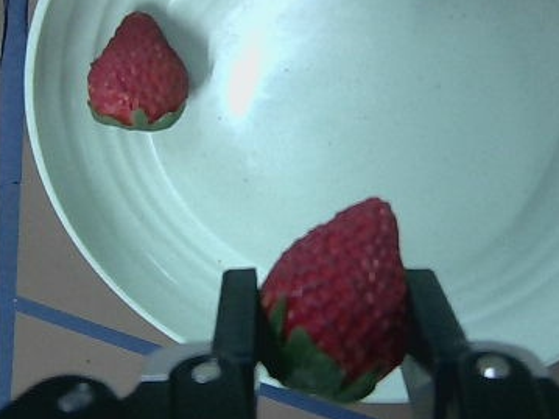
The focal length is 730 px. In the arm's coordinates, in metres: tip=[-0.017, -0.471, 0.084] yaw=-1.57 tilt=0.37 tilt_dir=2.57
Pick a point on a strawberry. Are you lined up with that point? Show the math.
Strawberry: at (333, 295)
Where the gripper would land: (372, 131)
Offset right in the image ≈ 0.004 m
Offset up in the image ≈ 0.023 m (measured in the arm's xy plane; from this camera angle, the point appears below the landing spot)
Image right, in the arm's axes = (cos(yaw), sin(yaw)) = (cos(-1.57), sin(-1.57)) = (0.001, -1.000)
Image up, in the arm's axes = (-sin(yaw), cos(yaw)) = (1.000, 0.001)
Move = offset right × image right + offset up × image up = 0.004 × (0.001, -1.000) + 0.023 × (1.000, 0.001) = (0.023, -0.004) m
Target = tip + move = (-0.017, -0.471) + (0.023, -0.004) = (0.006, -0.475) m
Length of the move = √(0.023² + (-0.004)²) = 0.023 m
Lined up (within 0.02 m)? 0.023 ≥ 0.02, so no
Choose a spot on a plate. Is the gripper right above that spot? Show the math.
Plate: at (407, 22)
Where the gripper would land: (372, 131)
Offset right in the image ≈ 0.009 m
Offset up in the image ≈ 0.037 m
Image right, in the arm's axes = (cos(yaw), sin(yaw)) = (cos(-1.57), sin(-1.57)) = (0.001, -1.000)
Image up, in the arm's axes = (-sin(yaw), cos(yaw)) = (1.000, 0.001)
Move = offset right × image right + offset up × image up = 0.009 × (0.001, -1.000) + 0.037 × (1.000, 0.001) = (0.037, -0.009) m
Target = tip + move = (-0.017, -0.471) + (0.037, -0.009) = (0.020, -0.480) m
Length of the move = √(0.037² + (-0.009)²) = 0.038 m
Lined up (within 0.02 m)? 0.038 ≥ 0.02, so no
